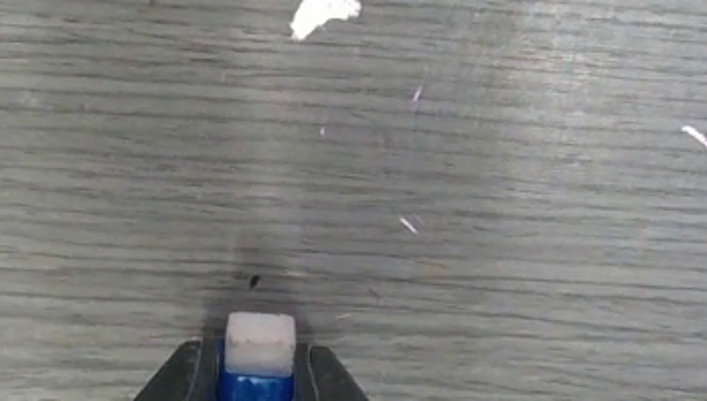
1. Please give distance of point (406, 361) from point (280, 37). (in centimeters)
Around 6.1 centimeters.
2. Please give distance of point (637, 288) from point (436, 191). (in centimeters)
Around 4.0 centimeters.
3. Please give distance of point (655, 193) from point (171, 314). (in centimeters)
Around 8.3 centimeters.
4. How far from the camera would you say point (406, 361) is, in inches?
Around 6.1 inches.
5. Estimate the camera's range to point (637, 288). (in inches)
Around 6.1 inches.
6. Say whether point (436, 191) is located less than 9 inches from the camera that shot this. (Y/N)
Y.
